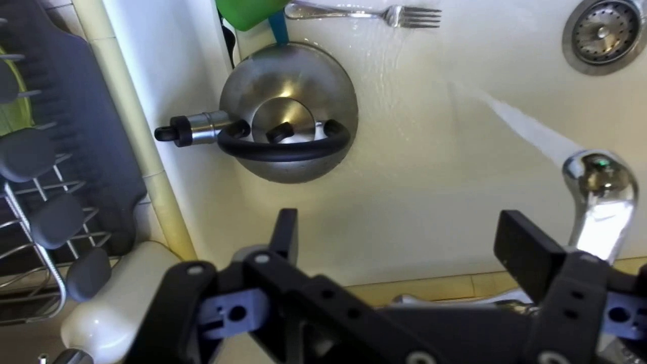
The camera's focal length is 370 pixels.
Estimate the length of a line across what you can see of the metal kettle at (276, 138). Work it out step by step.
Actual size ≈ 16.5 cm
Endpoints: (229, 77), (309, 180)
Size in pixels = √((309 - 229)² + (180 - 77)²) = 130 px
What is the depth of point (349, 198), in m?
0.609
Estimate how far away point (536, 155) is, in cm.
55.8
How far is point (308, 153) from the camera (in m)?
0.351
